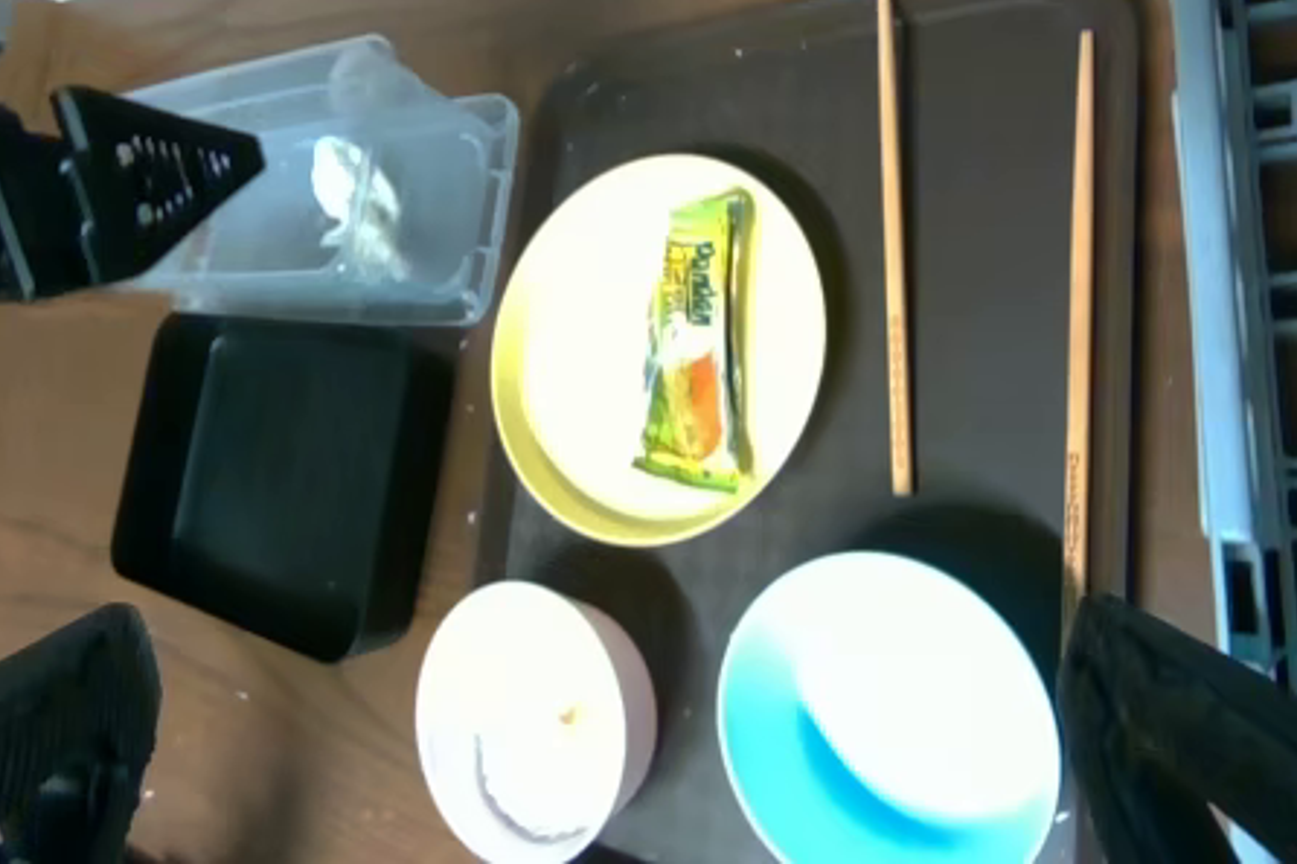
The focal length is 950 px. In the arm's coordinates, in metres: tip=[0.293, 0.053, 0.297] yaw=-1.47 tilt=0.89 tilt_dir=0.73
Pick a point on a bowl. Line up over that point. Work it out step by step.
Bowl: at (577, 298)
Going straight down, the gripper lands at: (1099, 614)
Offset right in the picture ~ -0.228 m
Offset up in the picture ~ 0.155 m
Picture right, in the arm's axes = (cos(yaw), sin(yaw)) = (cos(-1.47), sin(-1.47)) = (0.101, -0.995)
Picture up, in the arm's axes = (-sin(yaw), cos(yaw)) = (0.995, 0.101)
Move = offset right * picture right + offset up * picture up = -0.228 * (0.101, -0.995) + 0.155 * (0.995, 0.101) = (0.131, 0.243) m
New position = tip + move = (0.293, 0.053) + (0.131, 0.243) = (0.424, 0.296) m
Length of the move = sqrt(0.131**2 + 0.243**2) = 0.276 m
Already lined up (within 0.02 m)? 0.276 >= 0.02, so no
